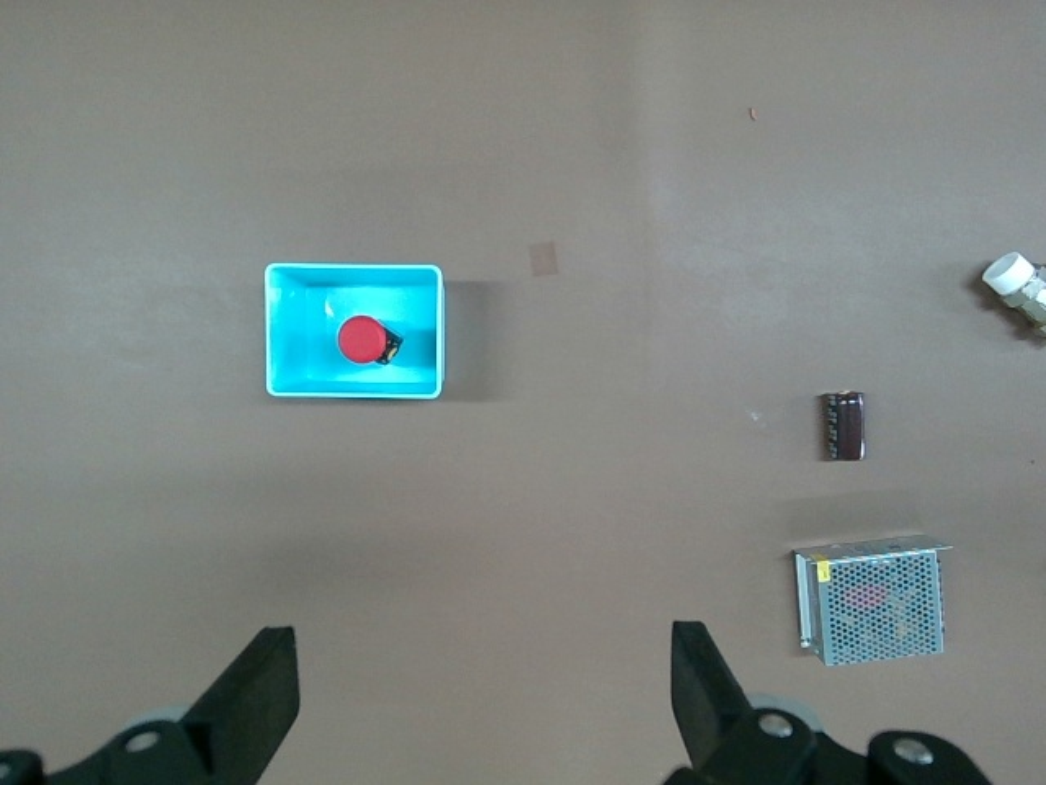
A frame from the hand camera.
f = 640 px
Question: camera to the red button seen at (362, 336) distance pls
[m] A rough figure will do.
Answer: 0.51 metres

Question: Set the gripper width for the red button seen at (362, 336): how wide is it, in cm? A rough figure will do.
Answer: 4 centimetres

